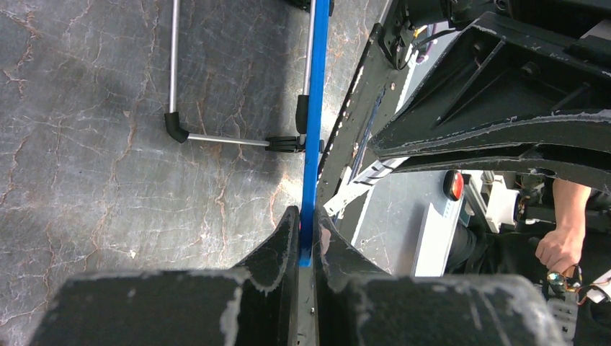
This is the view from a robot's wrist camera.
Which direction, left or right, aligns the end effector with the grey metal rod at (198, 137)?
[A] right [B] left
B
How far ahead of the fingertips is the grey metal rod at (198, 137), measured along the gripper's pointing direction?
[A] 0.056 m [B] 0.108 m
B
